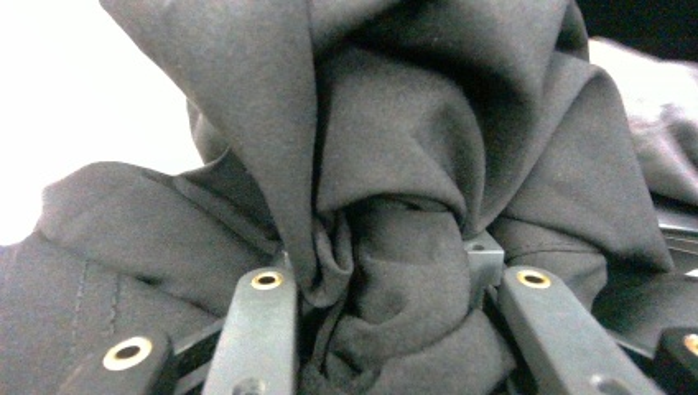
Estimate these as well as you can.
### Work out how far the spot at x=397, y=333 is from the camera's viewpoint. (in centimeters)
Approx. 6.6 centimeters

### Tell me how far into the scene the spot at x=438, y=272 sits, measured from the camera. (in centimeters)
Approx. 6.9 centimeters

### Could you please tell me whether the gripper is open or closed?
The gripper is open, with its two fingers spread apart.

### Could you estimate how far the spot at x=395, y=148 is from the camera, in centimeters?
Approx. 7.0 centimeters

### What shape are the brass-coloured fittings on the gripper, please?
Round, like small rings

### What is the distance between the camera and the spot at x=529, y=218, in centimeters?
Approx. 9.6 centimeters

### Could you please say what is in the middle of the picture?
Bunched-up dark grey fabric

